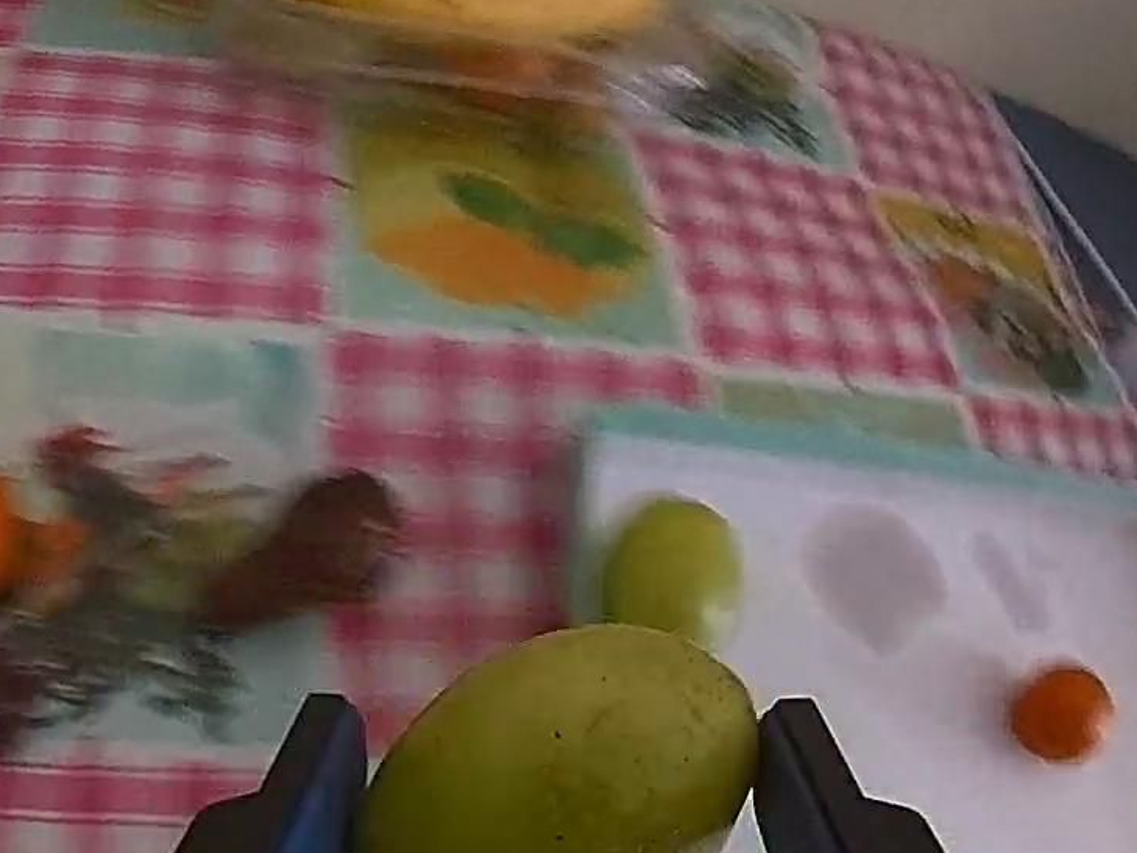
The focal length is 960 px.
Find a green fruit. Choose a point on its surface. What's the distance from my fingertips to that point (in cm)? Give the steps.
Where the fingertips would meet: at (545, 712), depth ≈ 13.1 cm
Green fruit: at (579, 777), depth ≈ 9.7 cm
Forward = object depth - fingertip depth = 9.7 - 13.1 = -3.4 cm
Right of the fingertips ≈ 0.4 cm
Down from the fingertips ≈ -0.2 cm
Straight-line distance = √(forward² + right² + down²) = √((-3.4)² + 0.4² + (-0.2)²) = 3.4 cm
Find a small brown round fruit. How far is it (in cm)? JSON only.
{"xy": [1064, 713], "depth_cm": 27.4}
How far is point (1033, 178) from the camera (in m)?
0.479
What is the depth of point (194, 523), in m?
0.240
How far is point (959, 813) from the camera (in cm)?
27.2
